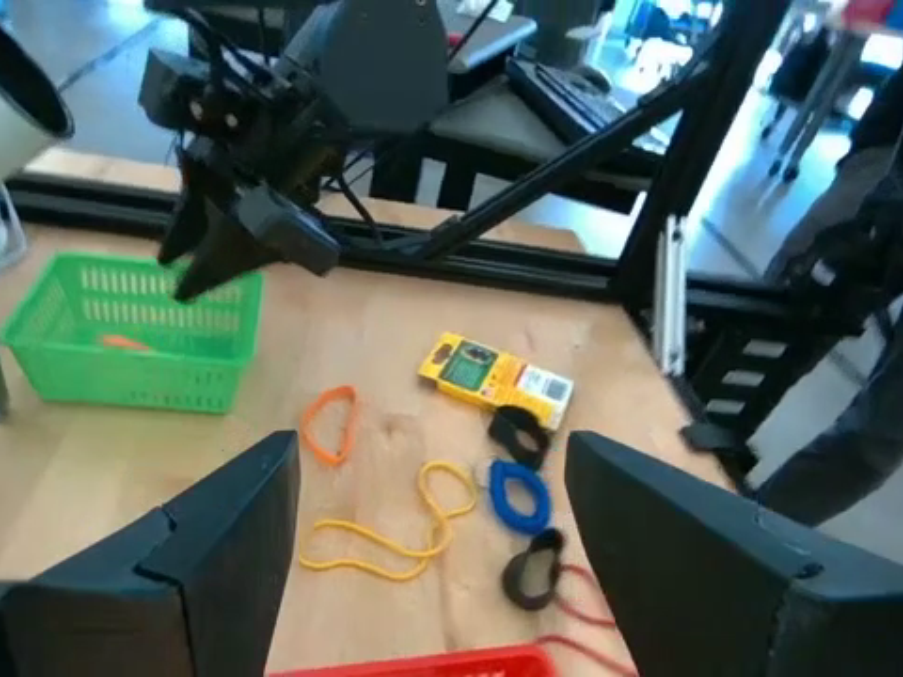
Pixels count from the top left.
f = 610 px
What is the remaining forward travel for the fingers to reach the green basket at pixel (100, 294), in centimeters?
34.9

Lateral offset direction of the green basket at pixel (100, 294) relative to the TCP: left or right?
left

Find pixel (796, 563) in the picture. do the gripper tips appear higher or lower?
higher

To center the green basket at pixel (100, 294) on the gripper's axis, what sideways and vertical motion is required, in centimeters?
left: 22.3 / down: 6.6

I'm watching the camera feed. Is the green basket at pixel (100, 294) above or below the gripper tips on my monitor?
above

